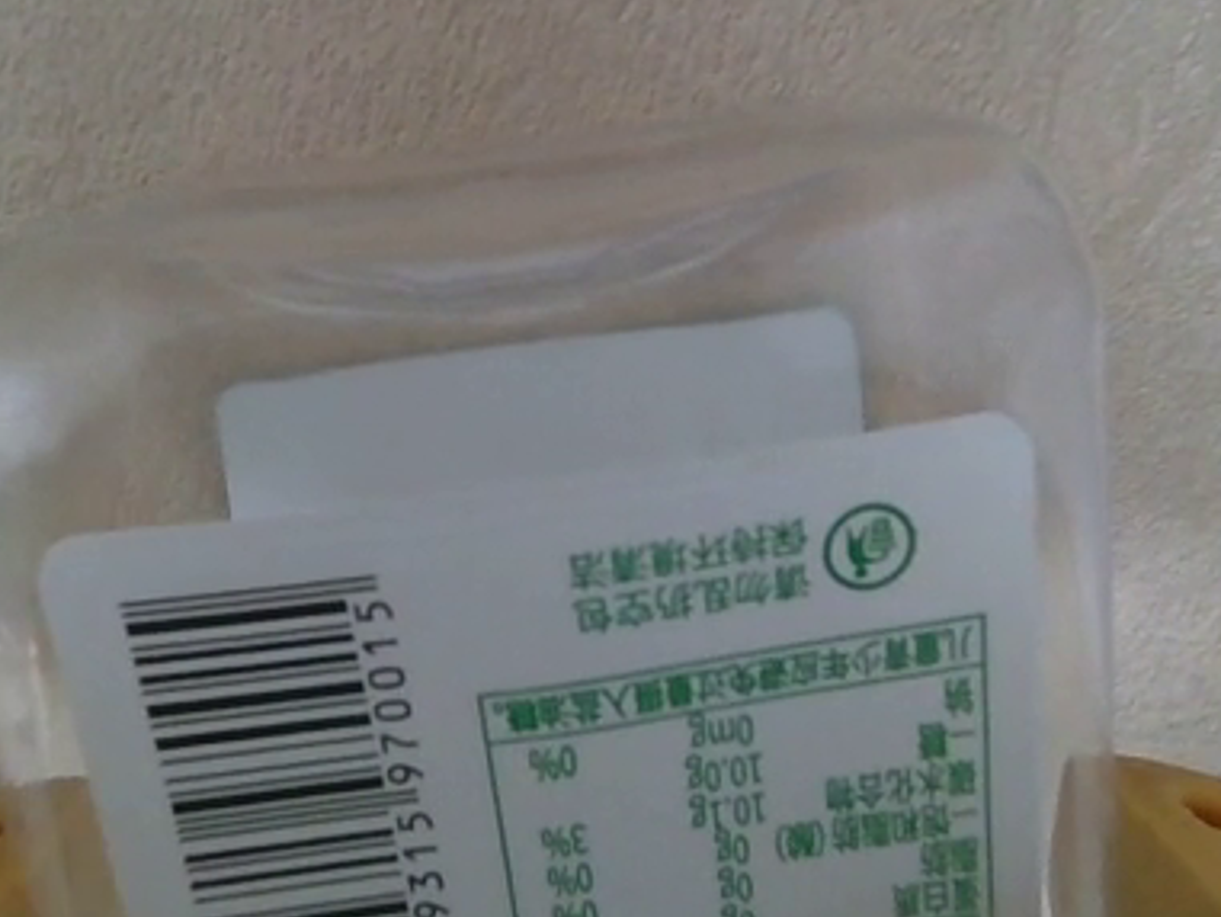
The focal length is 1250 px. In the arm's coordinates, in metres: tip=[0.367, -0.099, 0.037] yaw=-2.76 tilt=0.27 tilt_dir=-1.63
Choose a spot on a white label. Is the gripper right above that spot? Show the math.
White label: pixel (584, 806)
Where the gripper would land: (587, 819)
Error right in the image ≈ -0.002 m
Error up in the image ≈ 0.014 m
Image right, in the arm's axes = (cos(yaw), sin(yaw)) = (cos(-2.76), sin(-2.76)) = (-0.928, -0.372)
Image up, in the arm's axes = (-sin(yaw), cos(yaw)) = (0.372, -0.928)
Move = error right × image right + error up × image up = -0.002 × (-0.928, -0.372) + 0.014 × (0.372, -0.928) = (0.007, -0.012) m
Goal = tip + move = (0.367, -0.099) + (0.007, -0.012) = (0.374, -0.111) m
Length of the move = √(0.007² + (-0.012)²) = 0.014 m
Lined up (within 0.02 m)? 0.014 < 0.02, so yes
